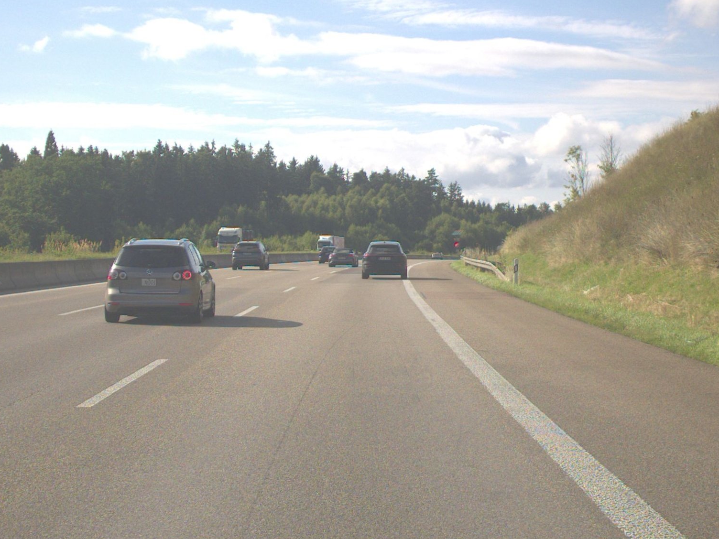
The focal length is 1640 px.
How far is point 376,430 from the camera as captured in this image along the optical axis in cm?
1315

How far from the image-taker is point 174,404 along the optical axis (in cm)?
1513

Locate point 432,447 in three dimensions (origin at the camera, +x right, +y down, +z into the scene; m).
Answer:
(0.54, 1.32, 12.17)

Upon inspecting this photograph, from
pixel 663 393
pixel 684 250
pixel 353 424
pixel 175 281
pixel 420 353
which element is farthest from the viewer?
pixel 684 250

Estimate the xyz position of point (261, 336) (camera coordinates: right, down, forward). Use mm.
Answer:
(-1544, 1053, 25780)

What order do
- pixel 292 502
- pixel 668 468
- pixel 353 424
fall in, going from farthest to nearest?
pixel 353 424
pixel 668 468
pixel 292 502

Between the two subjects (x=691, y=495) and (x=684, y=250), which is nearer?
(x=691, y=495)

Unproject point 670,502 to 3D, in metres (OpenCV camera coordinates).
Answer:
(1.83, 1.36, 9.64)

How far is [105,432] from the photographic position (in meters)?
13.0

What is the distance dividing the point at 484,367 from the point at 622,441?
7.12 m

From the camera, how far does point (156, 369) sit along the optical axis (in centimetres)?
1910

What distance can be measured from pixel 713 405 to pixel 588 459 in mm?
4271

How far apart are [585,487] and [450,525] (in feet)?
5.62

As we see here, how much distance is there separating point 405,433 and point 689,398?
4171 millimetres

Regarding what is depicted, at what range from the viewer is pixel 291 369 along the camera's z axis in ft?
63.1

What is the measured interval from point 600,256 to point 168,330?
38.0 meters

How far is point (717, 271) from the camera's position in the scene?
3809 centimetres

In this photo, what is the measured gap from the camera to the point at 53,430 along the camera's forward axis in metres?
13.1

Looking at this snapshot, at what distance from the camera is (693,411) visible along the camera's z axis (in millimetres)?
14993

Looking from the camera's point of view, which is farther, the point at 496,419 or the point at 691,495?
the point at 496,419

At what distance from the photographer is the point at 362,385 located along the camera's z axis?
1730 centimetres

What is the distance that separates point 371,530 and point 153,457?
323 cm

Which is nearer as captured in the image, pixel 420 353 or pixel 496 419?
pixel 496 419
